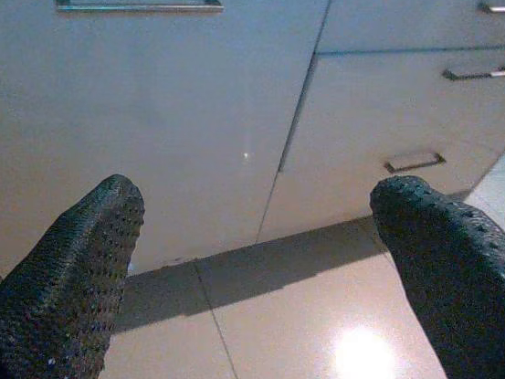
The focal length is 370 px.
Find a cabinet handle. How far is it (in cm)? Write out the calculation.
Position in the image: (211, 6)
Edges: (56, 4), (222, 4)
Span in the image = 222 - 56 = 166 px
True span ≈ 19.3 cm
Depth = focal length · true span / span in the image = 370 · 19.3 / 166 = 43.0 cm
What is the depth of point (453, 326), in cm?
6.8
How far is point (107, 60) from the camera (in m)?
0.47
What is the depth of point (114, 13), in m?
0.43
